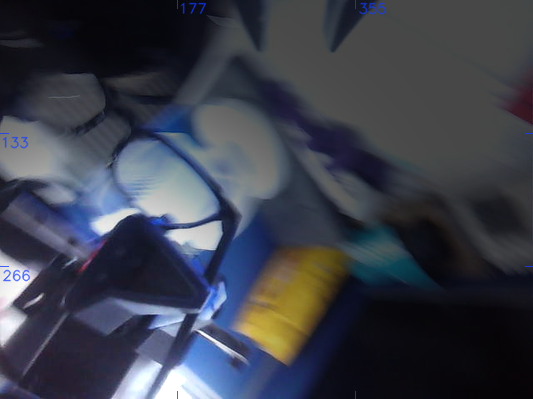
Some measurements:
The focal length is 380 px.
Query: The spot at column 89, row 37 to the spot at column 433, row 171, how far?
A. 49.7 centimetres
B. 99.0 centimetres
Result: B
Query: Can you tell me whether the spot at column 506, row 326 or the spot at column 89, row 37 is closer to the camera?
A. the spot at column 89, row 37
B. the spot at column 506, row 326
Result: B
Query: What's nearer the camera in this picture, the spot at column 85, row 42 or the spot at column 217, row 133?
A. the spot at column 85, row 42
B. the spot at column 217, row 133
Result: B
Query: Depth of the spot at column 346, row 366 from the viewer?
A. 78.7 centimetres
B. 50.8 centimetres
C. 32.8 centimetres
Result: B
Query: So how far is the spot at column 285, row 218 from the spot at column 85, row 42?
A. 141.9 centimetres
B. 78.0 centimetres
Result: B
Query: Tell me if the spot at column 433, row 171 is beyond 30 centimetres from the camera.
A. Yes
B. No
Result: A
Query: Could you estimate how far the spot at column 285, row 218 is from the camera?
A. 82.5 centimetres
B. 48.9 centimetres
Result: A
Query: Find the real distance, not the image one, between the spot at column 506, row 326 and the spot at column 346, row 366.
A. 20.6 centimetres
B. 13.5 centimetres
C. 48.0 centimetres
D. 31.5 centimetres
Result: A
